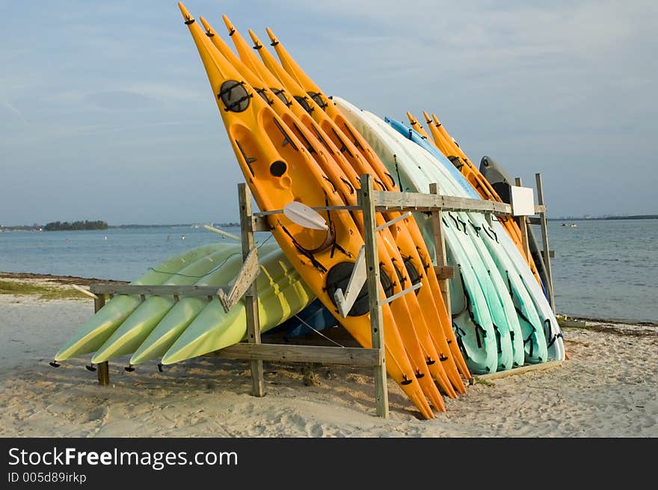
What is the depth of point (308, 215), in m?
5.070
